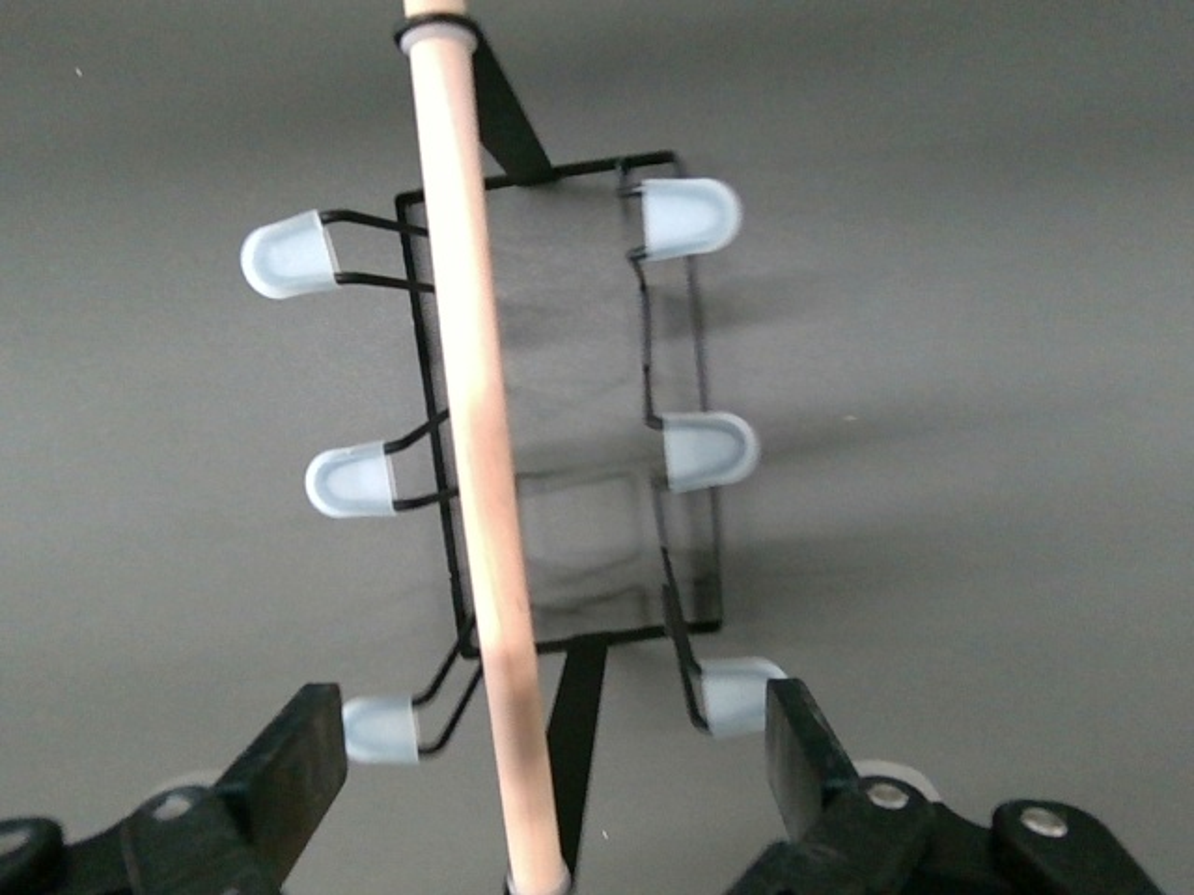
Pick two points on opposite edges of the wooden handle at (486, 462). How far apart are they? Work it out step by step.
Real span ≈ 1.3 cm
Edges: (457, 466), (511, 460)
Span in pixels = √((511 - 457)² + (466 - 460)²) = 54 px
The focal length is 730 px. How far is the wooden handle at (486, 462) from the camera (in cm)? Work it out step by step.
Depth = focal length × real span / span in pixels = 730 × 1.3 / 54 = 17.6 cm
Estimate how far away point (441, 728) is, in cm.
37.5
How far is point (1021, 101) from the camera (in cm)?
32.3
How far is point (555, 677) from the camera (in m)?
0.367
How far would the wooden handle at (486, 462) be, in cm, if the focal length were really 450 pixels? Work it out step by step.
Depth = focal length × real span / span in pixels = 450 × 1.3 / 54 = 10.8 cm
